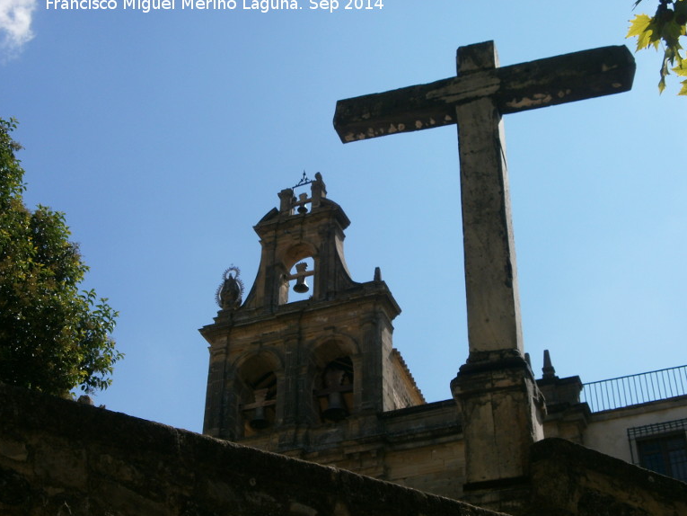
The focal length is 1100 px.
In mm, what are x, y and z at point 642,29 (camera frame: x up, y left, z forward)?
(1189, -1556, 5717)

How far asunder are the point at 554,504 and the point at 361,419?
1620 centimetres

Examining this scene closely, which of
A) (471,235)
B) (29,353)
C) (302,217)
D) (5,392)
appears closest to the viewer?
(5,392)

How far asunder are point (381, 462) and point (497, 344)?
14822 mm

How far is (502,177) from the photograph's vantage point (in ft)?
25.4

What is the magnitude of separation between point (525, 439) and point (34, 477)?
3.28m

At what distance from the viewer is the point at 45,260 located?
1285cm

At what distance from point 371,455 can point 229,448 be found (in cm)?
1728

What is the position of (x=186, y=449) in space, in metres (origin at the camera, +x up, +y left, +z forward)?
(-0.75, 0.62, 4.30)

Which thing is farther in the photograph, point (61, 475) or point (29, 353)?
point (29, 353)

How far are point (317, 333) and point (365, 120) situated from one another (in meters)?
15.3

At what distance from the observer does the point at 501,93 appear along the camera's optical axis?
816 centimetres

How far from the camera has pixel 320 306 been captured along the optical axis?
23715 millimetres

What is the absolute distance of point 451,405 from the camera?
21.7 meters

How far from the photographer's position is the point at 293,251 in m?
25.1

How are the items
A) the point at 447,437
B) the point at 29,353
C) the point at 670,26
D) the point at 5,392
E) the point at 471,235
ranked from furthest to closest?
the point at 447,437, the point at 29,353, the point at 471,235, the point at 670,26, the point at 5,392

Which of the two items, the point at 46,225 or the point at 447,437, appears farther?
the point at 447,437

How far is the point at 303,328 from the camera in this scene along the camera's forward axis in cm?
2365

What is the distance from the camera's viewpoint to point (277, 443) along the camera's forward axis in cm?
2192

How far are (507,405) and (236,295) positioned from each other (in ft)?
61.4

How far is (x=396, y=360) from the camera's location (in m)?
24.0

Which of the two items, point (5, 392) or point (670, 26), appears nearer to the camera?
point (5, 392)

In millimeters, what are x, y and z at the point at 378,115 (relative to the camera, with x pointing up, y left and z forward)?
(1092, -269, 8426)
